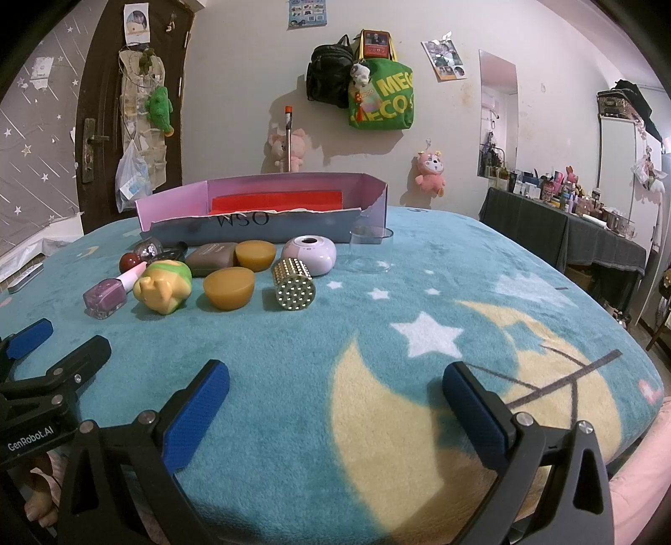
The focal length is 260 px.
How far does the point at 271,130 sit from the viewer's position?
114.6cm

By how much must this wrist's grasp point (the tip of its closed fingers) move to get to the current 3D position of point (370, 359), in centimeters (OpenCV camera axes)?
(1.6, -0.2, -0.3)

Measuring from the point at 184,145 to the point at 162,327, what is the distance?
1.545m

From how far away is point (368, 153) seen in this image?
121.7 centimetres

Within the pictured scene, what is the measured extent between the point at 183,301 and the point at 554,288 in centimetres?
34.5

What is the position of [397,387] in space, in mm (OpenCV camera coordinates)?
(28, 44, 109)

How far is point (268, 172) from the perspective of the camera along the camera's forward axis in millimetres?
1262

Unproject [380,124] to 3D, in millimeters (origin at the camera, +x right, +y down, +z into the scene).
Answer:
(210, -798, 1036)

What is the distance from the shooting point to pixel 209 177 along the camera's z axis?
1.255 metres

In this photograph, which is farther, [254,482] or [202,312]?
[202,312]

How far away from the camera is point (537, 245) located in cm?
88.4

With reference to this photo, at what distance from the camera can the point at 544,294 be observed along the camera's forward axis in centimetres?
18.5

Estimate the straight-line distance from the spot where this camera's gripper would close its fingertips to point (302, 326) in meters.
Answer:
0.034

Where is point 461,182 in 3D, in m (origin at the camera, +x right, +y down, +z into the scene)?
(0.732, -0.633, 1.276)

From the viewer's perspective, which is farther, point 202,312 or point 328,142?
point 328,142

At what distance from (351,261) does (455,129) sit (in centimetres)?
141.2

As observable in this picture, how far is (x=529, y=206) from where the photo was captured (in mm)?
912

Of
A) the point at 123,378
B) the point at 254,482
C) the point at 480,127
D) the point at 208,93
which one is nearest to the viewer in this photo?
the point at 254,482

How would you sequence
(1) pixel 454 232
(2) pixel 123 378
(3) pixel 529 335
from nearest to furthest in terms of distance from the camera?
(2) pixel 123 378 < (3) pixel 529 335 < (1) pixel 454 232

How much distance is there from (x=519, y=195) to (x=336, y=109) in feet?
3.490

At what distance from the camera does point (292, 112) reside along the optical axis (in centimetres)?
110.3

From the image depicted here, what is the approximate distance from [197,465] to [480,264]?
285mm

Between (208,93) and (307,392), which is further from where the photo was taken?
(208,93)

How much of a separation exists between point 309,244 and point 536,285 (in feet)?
0.737

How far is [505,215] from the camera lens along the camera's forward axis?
1.115 m

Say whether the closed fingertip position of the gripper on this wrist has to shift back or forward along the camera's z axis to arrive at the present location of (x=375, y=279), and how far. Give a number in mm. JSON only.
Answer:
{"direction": "forward", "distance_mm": 77}

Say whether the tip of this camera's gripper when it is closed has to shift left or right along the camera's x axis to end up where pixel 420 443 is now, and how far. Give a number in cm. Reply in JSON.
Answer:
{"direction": "right", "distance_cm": 3.1}
